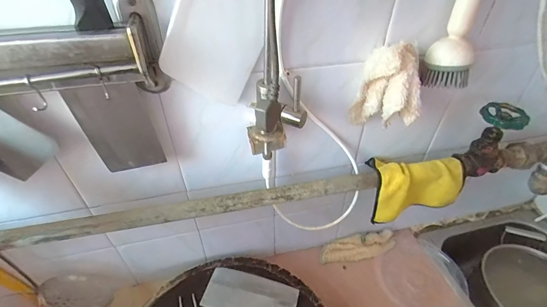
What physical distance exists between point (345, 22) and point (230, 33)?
145 mm

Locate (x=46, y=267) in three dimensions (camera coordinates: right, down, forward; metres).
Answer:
(-0.398, 0.199, 0.508)

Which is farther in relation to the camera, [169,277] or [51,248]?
[169,277]

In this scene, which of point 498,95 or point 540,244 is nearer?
point 498,95

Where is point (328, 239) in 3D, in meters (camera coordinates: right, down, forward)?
(0.130, 0.203, 0.682)

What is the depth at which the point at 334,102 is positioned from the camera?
1.411 feet

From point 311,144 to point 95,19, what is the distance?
32.4 centimetres

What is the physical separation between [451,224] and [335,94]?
553 mm

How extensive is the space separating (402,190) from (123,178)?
43.9 cm

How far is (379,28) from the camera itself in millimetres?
376

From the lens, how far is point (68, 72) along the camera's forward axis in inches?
11.41

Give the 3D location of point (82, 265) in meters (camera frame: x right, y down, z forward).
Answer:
(-0.352, 0.207, 0.535)

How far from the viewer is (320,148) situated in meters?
0.48

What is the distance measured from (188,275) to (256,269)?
13.8 centimetres

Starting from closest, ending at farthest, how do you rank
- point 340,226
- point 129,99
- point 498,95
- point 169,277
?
1. point 129,99
2. point 498,95
3. point 169,277
4. point 340,226

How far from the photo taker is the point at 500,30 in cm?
44.4

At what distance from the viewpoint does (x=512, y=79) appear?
48.1cm

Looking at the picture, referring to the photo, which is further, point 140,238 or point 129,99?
point 140,238

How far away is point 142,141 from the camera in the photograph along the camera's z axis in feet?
1.23

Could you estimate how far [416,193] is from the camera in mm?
501

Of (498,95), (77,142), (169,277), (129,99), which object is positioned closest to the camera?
(129,99)

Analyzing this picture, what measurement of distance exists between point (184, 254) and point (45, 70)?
434 mm

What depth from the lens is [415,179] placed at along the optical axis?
1.579 ft
